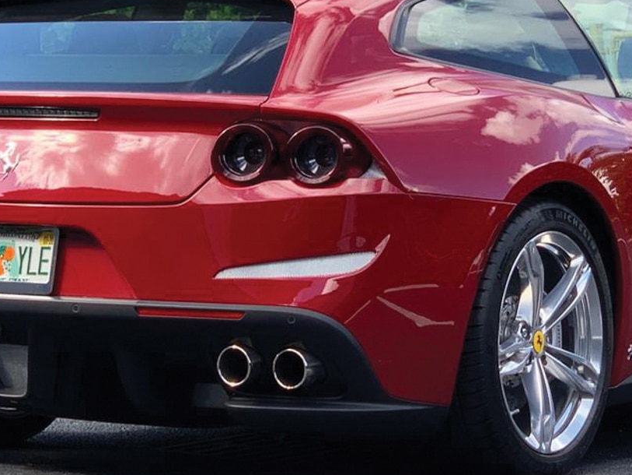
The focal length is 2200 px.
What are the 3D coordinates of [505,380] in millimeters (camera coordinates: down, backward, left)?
(390, -6022, -519)

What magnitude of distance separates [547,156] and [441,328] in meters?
0.62

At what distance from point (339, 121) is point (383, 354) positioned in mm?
604

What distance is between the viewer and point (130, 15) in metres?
6.19

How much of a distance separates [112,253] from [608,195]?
1474 millimetres

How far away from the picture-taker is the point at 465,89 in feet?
19.6

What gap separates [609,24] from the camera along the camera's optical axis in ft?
22.4

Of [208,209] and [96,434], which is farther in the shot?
[96,434]

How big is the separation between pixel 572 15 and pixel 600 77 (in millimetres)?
247

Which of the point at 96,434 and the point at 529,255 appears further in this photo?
the point at 96,434

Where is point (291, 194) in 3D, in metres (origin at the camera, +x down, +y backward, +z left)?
(-0.11, -5.57, 0.06)

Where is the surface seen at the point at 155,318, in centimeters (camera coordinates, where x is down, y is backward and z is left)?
(20, -563, 41)

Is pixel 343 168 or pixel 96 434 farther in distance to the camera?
pixel 96 434

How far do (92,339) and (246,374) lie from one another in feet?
1.42

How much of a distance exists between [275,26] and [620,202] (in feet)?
3.76

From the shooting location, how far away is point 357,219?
557 centimetres

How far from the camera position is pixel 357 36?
19.4 feet

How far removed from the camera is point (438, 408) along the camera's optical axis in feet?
19.0

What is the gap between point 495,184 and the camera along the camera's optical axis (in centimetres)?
583

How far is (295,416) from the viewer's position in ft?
18.6

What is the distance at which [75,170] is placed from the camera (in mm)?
5767
